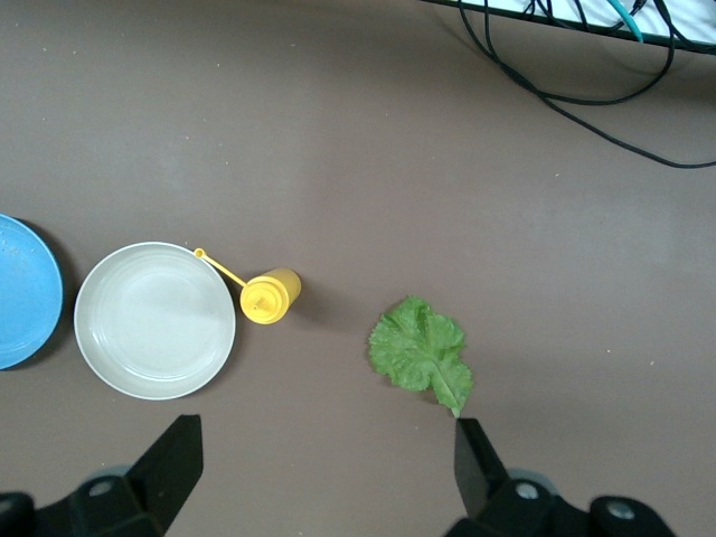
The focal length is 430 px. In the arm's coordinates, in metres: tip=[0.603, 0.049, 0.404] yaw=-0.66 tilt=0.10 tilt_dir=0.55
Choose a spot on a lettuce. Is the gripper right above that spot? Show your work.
Lettuce: pixel (423, 352)
Going straight down, the gripper lands at: (339, 308)
Error right in the picture ≈ 0.109 m
Error up in the picture ≈ -0.059 m
Picture right, in the arm's axes = (cos(yaw), sin(yaw)) = (cos(-0.66), sin(-0.66)) = (0.790, -0.613)
Picture up, in the arm's axes = (-sin(yaw), cos(yaw)) = (0.613, 0.790)
Move = error right * picture right + error up * picture up = 0.109 * (0.790, -0.613) + (-0.059) * (0.613, 0.790) = (0.050, -0.113) m
New position = tip + move = (0.603, 0.049) + (0.050, -0.113) = (0.653, -0.064) m
Distance to move = sqrt(0.050^2 + (-0.113)^2) = 0.124 m
Lined up (within 0.02 m)? 0.124 >= 0.02, so no
